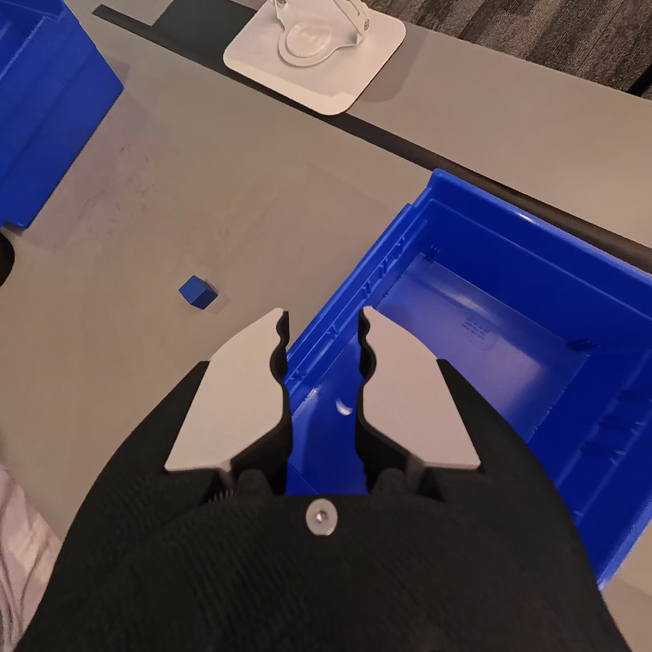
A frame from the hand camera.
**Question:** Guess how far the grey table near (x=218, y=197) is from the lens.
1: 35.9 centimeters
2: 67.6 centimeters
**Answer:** 1: 35.9 centimeters

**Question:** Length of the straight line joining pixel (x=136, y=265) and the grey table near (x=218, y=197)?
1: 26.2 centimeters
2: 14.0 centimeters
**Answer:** 2: 14.0 centimeters

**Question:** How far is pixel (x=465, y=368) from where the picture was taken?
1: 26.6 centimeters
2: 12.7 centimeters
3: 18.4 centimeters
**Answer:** 1: 26.6 centimeters

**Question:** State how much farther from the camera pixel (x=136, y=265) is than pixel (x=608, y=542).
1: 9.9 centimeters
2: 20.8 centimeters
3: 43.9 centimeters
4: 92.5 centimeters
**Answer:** 2: 20.8 centimeters

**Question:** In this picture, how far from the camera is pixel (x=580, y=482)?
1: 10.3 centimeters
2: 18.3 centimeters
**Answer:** 2: 18.3 centimeters

